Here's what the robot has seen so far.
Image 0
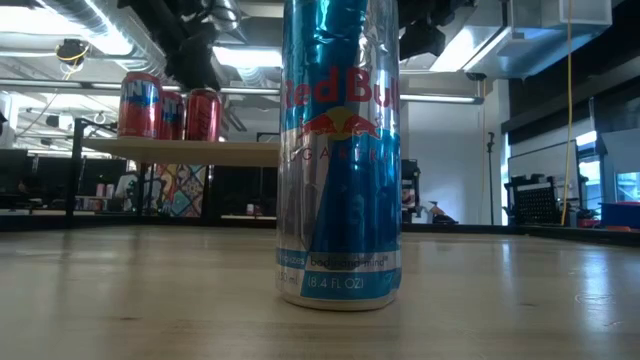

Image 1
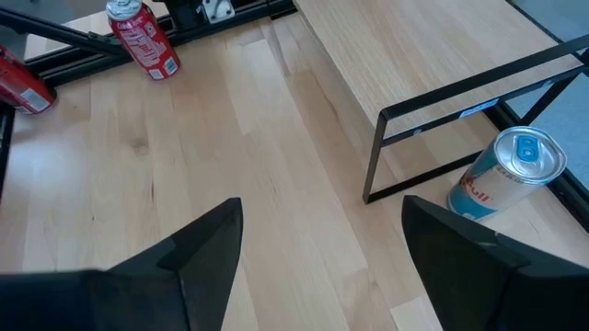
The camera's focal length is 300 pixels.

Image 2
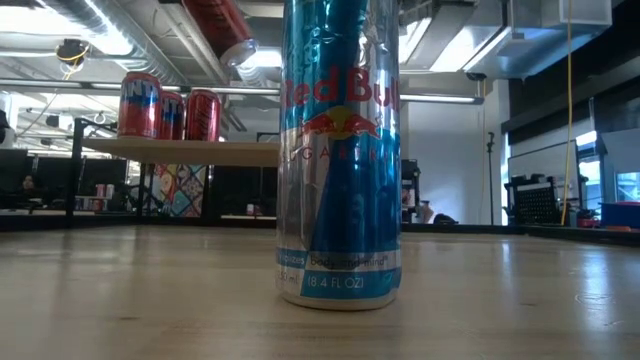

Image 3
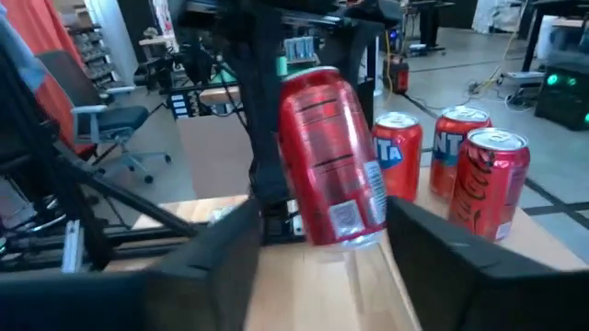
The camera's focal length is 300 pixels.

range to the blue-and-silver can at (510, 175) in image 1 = 24.5 cm
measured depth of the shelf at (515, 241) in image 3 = 34.4 cm
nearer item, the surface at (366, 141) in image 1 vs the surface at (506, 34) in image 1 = the surface at (506, 34) in image 1
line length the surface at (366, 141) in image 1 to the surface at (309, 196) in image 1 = 11.5 cm
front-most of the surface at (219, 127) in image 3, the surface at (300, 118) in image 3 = the surface at (300, 118) in image 3
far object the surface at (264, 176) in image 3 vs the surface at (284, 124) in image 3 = the surface at (264, 176) in image 3
